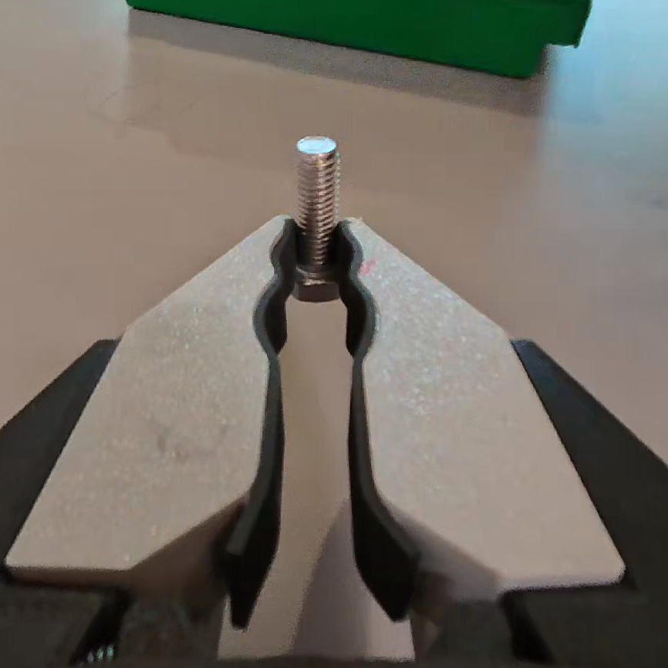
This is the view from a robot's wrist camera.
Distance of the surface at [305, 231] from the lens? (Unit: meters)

about 0.133 meters

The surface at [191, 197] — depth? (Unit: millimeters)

about 282 millimeters

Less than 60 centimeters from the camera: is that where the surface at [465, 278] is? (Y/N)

Y

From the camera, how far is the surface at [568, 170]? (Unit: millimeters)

about 308 millimeters

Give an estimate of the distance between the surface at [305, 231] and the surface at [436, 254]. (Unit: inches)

about 5.7 inches

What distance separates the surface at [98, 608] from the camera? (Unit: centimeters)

about 6.3 centimeters

